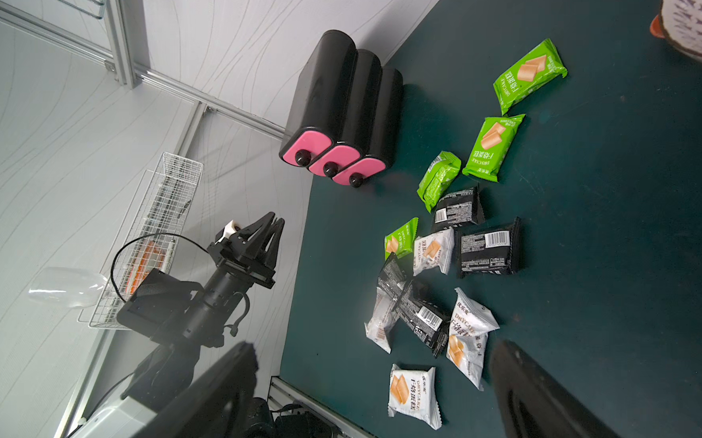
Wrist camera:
Query: Can you tell how far the spot at pixel (635, 82) is from the camera, in centimetres? Digits only.
Result: 21
Query: What distance separates the spot at pixel (160, 292) from the camera, in centimetres? Digits only.
Result: 40
Query: Which is farther out, the spot at pixel (565, 81) or the spot at pixel (269, 8)?
Result: spot at pixel (269, 8)
Query: quick q: the spot at pixel (658, 352) farther from cam than the spot at pixel (381, 183)? Reply YES or NO.
Result: NO
Query: Quick one: depth of the spot at pixel (202, 370), in centimetres? Digits only.
Result: 71
